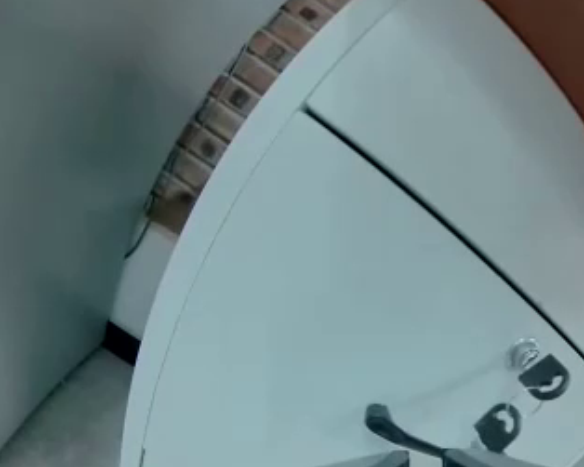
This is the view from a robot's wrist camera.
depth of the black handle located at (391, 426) 9.8 centimetres
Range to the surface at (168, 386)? 12.2 centimetres
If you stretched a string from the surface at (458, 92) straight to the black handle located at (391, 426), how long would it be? 13.8 centimetres
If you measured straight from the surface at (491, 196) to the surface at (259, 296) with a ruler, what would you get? 9.6 centimetres
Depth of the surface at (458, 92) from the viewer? 8.8 centimetres
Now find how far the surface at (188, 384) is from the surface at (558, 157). 18.6 centimetres
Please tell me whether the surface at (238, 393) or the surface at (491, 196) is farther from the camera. the surface at (238, 393)
